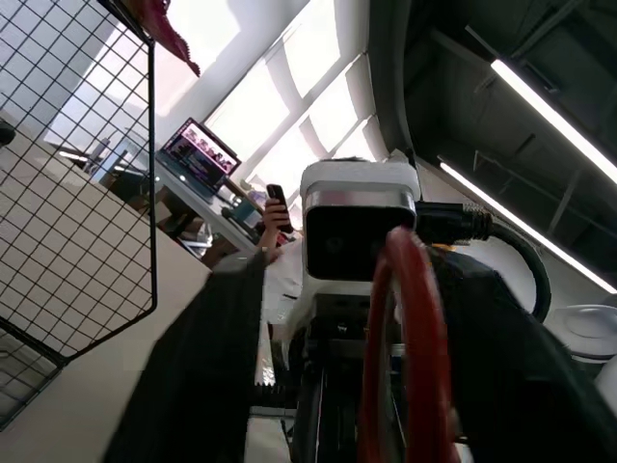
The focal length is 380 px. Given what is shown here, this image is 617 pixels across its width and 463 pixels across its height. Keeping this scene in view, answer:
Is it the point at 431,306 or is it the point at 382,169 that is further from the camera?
the point at 382,169

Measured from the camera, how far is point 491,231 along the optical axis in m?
0.163

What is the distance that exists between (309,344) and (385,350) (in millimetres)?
72

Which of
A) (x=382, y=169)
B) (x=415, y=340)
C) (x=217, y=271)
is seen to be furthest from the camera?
(x=382, y=169)

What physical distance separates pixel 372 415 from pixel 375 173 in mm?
82

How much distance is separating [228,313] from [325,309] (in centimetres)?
10.1

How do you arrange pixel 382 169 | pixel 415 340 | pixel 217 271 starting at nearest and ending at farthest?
pixel 415 340 < pixel 217 271 < pixel 382 169

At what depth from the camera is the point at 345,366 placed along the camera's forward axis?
0.155 m

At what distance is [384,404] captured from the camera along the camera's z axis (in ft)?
0.322

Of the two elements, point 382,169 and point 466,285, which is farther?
point 382,169

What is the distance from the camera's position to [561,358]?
0.064m

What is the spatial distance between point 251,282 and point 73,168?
67.7 cm

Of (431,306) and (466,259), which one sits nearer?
(431,306)

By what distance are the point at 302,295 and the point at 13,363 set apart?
8.21 inches

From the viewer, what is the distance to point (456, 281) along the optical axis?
0.251 ft

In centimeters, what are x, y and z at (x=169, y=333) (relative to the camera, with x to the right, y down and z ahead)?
(-2.7, 1.9, 7.3)

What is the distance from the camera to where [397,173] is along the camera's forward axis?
0.139m

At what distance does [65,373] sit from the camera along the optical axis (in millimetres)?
267

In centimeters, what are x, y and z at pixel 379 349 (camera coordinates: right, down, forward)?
(1.7, 2.9, 9.5)

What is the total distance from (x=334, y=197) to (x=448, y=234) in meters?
0.057

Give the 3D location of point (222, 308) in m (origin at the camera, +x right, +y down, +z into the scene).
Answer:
(-0.018, 0.015, 0.075)

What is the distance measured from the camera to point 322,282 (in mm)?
181

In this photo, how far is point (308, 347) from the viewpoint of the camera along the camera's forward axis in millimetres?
163
